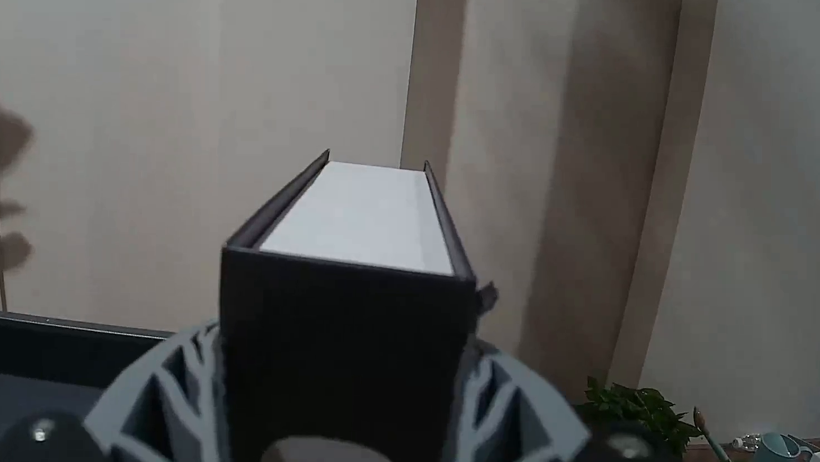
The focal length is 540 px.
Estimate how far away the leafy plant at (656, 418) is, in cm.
143.6
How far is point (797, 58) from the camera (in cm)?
129.9
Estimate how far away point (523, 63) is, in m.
1.541
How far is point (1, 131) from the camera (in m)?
1.659
